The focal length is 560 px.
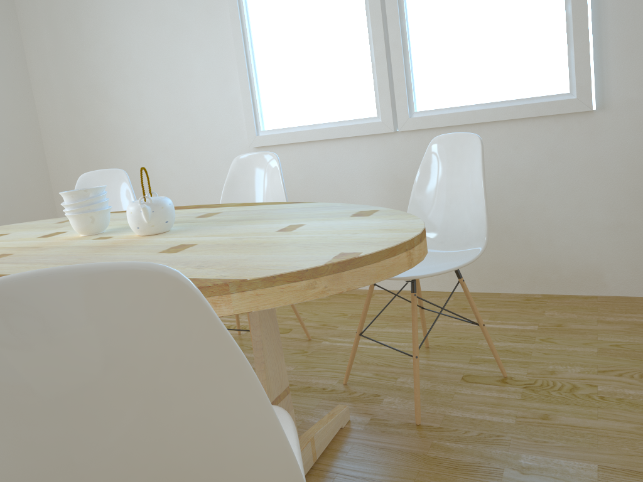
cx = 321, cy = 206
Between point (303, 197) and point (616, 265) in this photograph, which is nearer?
point (616, 265)

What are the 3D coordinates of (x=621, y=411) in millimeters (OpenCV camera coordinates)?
(938, 643, 1739)

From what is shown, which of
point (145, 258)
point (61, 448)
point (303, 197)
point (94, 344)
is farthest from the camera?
point (303, 197)

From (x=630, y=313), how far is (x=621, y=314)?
0.04 metres

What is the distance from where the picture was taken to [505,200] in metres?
2.82

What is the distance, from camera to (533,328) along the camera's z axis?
2432mm

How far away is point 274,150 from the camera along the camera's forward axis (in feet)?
11.0

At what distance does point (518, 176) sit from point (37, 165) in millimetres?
3428

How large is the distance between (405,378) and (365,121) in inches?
56.8

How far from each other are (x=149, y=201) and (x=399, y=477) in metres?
1.08

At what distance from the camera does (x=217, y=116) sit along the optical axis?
11.5ft

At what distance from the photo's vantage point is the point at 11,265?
1531 millimetres

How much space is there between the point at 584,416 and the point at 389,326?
3.48 feet

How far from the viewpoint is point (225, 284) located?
1.08 meters

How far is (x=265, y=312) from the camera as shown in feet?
5.01

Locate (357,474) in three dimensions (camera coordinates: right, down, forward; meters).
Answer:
(0.10, 0.77, 1.59)

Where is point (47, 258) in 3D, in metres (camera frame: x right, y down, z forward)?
(-0.77, 0.15, 1.56)

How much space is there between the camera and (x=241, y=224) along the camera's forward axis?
1.72 meters

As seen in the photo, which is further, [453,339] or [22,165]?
[22,165]

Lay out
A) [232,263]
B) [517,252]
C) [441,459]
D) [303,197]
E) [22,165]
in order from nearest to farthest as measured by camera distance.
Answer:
[232,263] < [441,459] < [517,252] < [303,197] < [22,165]

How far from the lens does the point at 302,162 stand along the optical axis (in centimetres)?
329

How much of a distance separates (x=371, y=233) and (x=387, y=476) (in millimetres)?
737

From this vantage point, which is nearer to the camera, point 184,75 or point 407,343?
point 407,343
